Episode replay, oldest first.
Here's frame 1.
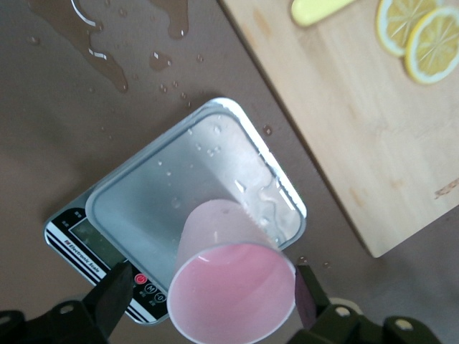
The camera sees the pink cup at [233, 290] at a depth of 197 mm.
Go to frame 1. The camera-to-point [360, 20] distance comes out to 223 mm.
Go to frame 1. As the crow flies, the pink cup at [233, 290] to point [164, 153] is 113 mm.
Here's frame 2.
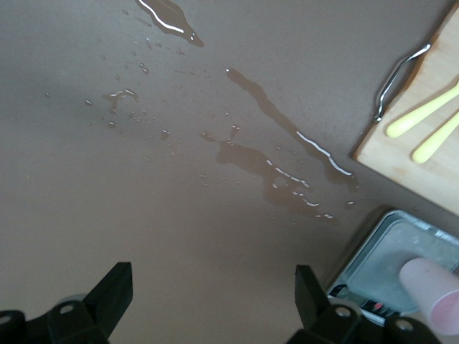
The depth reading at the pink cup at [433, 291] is 370 mm.
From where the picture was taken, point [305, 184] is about 434 mm away.
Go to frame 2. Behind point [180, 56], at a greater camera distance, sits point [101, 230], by 82 mm.
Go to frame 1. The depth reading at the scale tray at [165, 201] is 225 mm.
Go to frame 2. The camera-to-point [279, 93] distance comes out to 391 mm.
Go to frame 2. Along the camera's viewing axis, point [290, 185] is 434 mm out.
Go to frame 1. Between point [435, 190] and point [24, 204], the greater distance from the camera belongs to point [435, 190].
